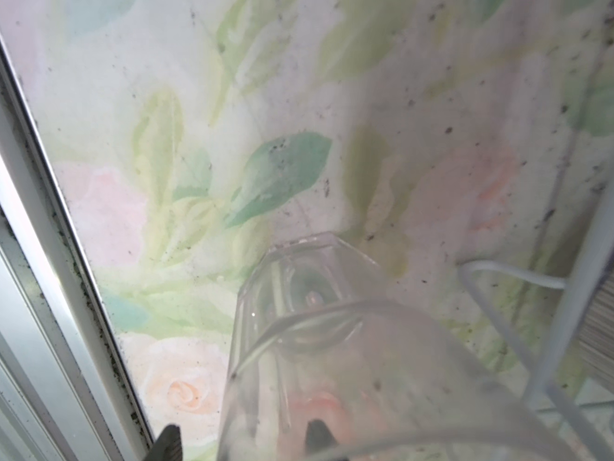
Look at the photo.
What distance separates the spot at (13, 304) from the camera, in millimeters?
The depth of the spot at (13, 304) is 118 mm.
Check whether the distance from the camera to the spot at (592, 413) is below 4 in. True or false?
False
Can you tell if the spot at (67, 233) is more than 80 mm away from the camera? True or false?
True
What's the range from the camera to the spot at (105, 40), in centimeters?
The z-distance from the camera to the spot at (105, 40) is 9.3 cm.
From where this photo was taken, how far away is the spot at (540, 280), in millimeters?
Relative to the camera, the spot at (540, 280) sits at a depth of 169 mm.
